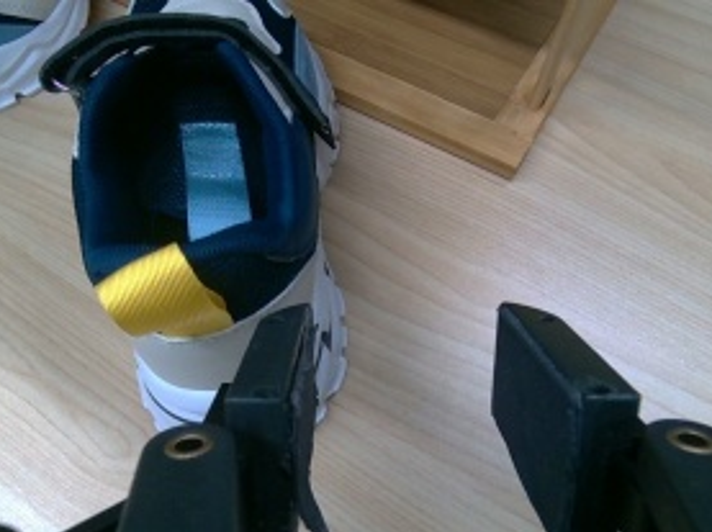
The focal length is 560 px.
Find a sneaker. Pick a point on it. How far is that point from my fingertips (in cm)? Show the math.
Where the fingertips would meet: pixel (403, 340), depth ≈ 11.2 cm
Sneaker: pixel (194, 80), depth ≈ 21.2 cm
Forward = object depth - fingertip depth = 21.2 - 11.2 = 10.0 cm
Right of the fingertips ≈ -7.2 cm
Down from the fingertips ≈ -9.3 cm
Distance = √(forward² + right² + down²) = √(10.0² + (-7.2)² + (-9.3)²) = 15.4 cm
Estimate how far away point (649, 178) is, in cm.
26.2
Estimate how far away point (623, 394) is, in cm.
7.1
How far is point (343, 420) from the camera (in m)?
0.218
